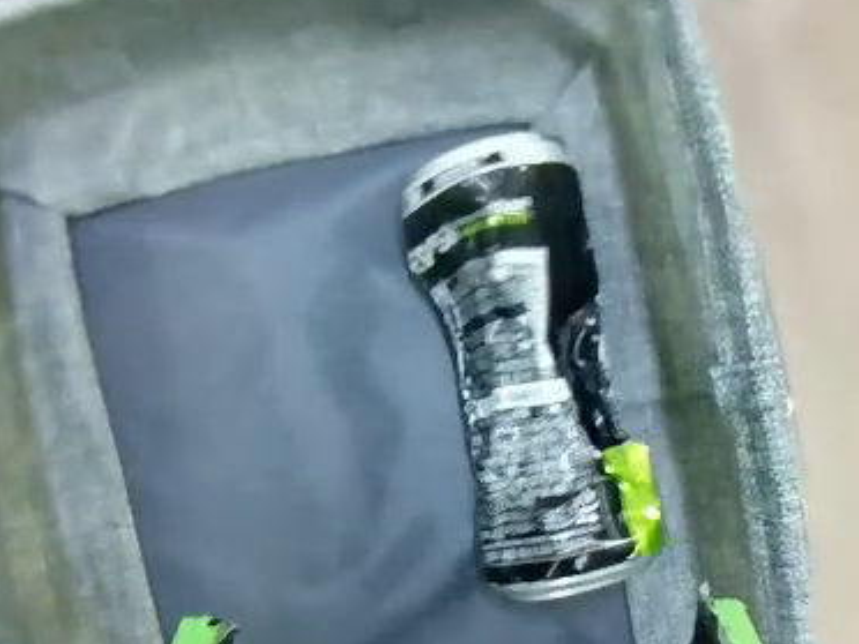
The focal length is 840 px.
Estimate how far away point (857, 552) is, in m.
0.299
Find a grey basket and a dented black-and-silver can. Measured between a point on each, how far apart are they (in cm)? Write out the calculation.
Grey basket: at (716, 252), depth ≈ 21.7 cm
Dented black-and-silver can: at (525, 363), depth ≈ 23.5 cm
Gap across the image ≈ 5.9 cm
Depth gap = 23.5 − 21.7 = 1.8 cm
Total distance = √(gap across the image² + depth gap²) = √(5.9² + 1.8²) = 6.2 cm
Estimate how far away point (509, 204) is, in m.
0.224
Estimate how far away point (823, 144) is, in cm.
29.5
